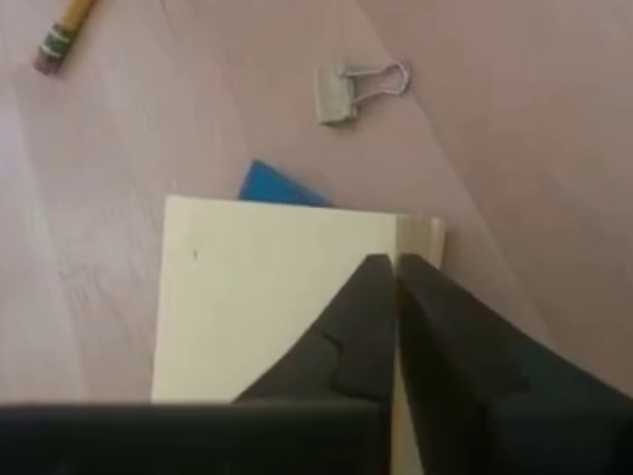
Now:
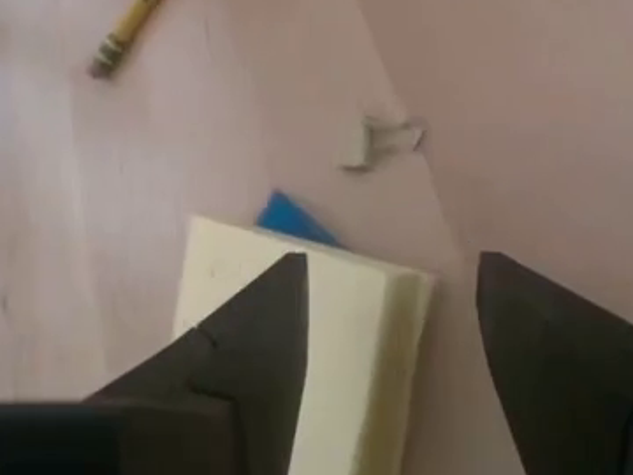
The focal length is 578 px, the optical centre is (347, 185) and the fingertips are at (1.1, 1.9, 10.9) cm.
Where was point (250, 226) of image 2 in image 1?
[232, 200]
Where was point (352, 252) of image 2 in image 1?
[346, 212]
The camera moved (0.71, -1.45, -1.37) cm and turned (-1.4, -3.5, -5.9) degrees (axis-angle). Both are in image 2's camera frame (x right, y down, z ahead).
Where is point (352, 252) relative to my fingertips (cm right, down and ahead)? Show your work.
In image 1: (346, 212)
Lens distortion: small
Without the rotation = (346, 212) rotated by (1.4, 3.5, 5.9) degrees = (379, 199)
Parallax in y = 199 - 252 = -53 px
Pixels from centre = 199 - 185 = 14 px
Depth = (focal length · move down - pixels from centre · move ahead) / parallax = (578 · (-1.45) - 14 · (-1.37)) / (-53) = (-838.1 - (-19.18)) / (-53) = -818.92 / (-53) = 15.5 cm
Right of the camera = (x - centre x) · depth / focal length = (352 - 347) · 15.5 / 578 = 0.1 cm
Down from the camera = (y - centre y) · depth / focal length = (252 - 185) · 15.5 / 578 = 1.8 cm
From the fingertips = (right, down, depth) - fingertips = (0.1, 1.8, 15.5) - (1.1, 1.9, 10.9) = (-1.0, -0.1, 4.6) cm
Between the fingers? no
